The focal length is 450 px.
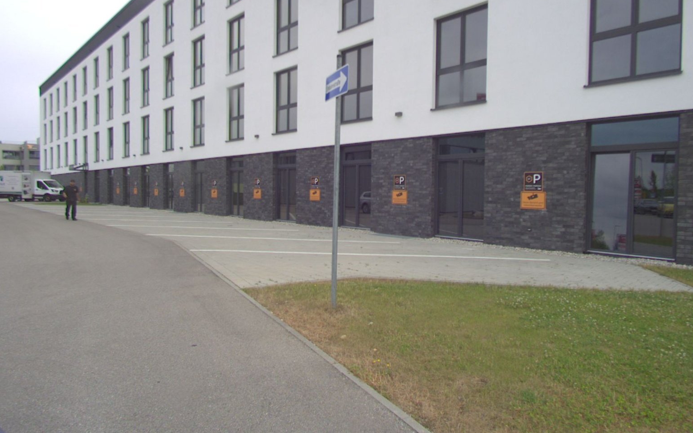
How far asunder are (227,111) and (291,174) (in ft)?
19.0

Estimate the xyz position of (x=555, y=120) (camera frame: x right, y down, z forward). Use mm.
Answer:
(4778, -2137, 10308)

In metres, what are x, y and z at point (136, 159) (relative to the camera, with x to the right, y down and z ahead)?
(-14.75, -3.91, 31.24)

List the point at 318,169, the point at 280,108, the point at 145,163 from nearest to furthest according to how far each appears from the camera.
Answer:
the point at 318,169 → the point at 280,108 → the point at 145,163

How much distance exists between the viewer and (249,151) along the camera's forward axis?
66.0ft

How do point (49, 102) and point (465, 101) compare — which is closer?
point (465, 101)

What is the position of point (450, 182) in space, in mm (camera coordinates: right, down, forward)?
(2990, -970, 13026)

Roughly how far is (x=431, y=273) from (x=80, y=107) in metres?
45.4

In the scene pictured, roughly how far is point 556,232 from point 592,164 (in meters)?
1.67

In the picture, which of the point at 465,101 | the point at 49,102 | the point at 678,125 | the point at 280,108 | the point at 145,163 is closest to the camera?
the point at 678,125

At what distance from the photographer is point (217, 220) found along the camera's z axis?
72.6 ft

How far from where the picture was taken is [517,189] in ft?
36.1

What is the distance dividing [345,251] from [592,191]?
5.67m

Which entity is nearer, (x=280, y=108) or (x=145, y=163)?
(x=280, y=108)

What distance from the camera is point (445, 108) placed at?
1262cm

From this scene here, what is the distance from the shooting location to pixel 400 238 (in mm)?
13573

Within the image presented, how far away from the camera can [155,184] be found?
94.4 feet

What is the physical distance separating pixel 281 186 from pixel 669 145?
44.8ft

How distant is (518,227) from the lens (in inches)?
436

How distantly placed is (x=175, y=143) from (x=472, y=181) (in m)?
19.6

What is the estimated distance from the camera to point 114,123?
3479 centimetres

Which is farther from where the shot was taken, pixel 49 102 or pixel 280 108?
pixel 49 102

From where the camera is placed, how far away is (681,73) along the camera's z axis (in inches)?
337
